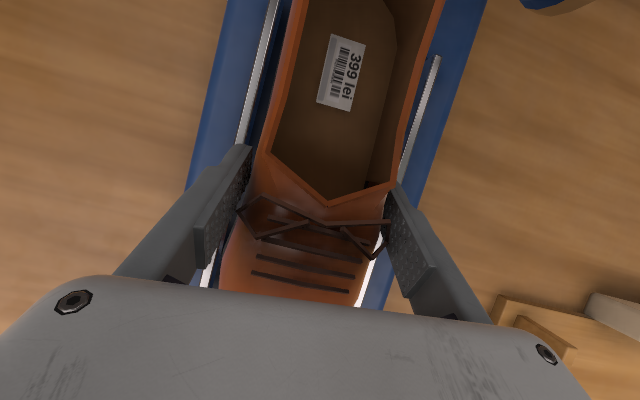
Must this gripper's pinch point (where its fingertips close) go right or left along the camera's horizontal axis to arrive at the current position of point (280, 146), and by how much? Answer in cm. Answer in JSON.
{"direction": "left", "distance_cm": 2.4}

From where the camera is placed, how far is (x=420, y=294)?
0.09 m

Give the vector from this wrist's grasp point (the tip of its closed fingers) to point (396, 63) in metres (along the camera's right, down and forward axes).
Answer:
(0.048, -0.066, -0.009)

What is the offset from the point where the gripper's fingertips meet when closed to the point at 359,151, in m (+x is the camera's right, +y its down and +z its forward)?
(0.028, -0.016, 0.006)

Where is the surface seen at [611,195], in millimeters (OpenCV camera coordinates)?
(386, -6, 299)

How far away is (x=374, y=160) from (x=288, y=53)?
3.13 inches

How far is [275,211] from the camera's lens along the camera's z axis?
90 millimetres

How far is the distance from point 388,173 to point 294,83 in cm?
8.1

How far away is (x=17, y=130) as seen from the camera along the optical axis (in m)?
0.21

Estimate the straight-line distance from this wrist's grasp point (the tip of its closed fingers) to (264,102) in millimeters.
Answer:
76

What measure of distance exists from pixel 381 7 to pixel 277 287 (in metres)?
0.17

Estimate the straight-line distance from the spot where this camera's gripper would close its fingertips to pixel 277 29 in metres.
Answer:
0.12

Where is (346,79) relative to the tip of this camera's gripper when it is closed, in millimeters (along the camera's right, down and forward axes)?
(18, -57, -7)

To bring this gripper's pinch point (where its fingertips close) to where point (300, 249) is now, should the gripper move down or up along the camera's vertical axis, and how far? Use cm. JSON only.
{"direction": "down", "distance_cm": 3.7}

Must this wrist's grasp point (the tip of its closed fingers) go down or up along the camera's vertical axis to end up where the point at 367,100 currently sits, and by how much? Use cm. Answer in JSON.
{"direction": "up", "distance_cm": 4.7}

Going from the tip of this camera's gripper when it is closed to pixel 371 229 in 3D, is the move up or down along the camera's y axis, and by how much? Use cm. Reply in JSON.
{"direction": "down", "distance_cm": 3.0}

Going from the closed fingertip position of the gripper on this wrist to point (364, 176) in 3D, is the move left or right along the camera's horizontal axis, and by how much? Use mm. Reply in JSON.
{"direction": "right", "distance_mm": 33}

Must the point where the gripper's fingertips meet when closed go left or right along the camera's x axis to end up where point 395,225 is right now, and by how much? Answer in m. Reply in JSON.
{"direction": "right", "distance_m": 0.040}

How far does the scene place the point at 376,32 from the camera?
0.451 ft

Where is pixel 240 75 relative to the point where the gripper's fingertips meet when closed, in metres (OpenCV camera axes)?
(-0.057, -0.076, 0.023)
